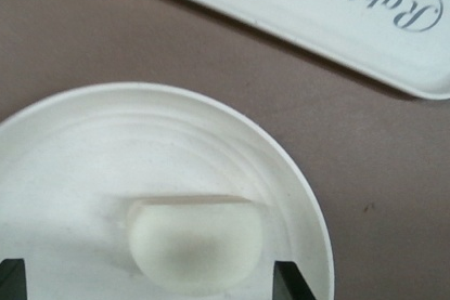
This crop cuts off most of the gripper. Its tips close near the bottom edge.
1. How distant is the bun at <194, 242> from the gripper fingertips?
0.033 meters
